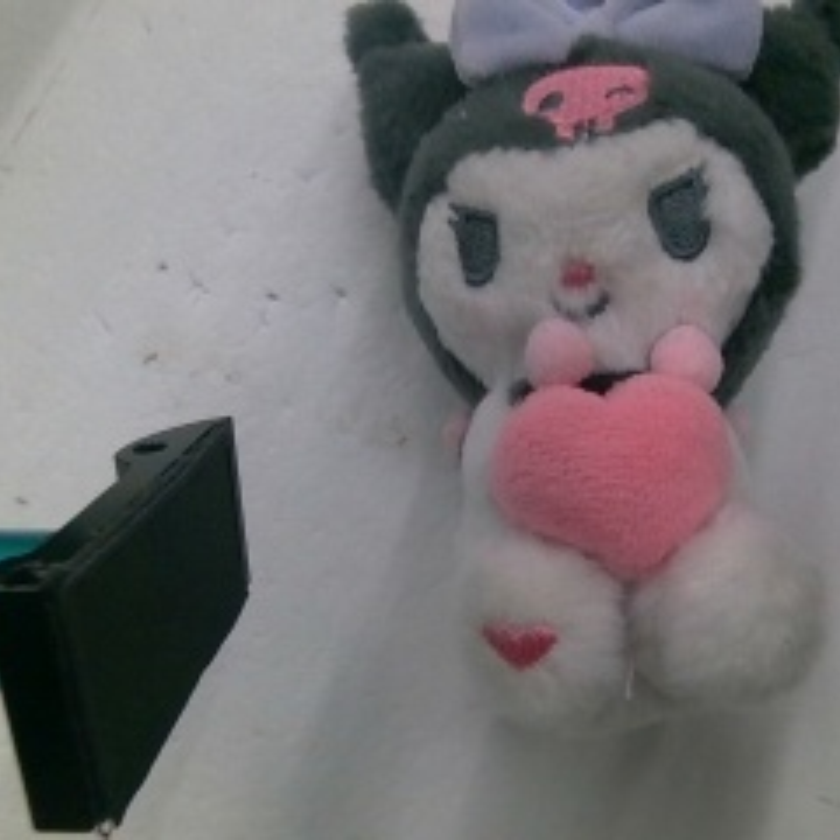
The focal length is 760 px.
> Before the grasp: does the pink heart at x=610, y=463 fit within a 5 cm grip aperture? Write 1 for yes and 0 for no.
1
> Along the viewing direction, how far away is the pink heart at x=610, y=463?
88 mm
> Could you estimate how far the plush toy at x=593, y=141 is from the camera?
101 mm
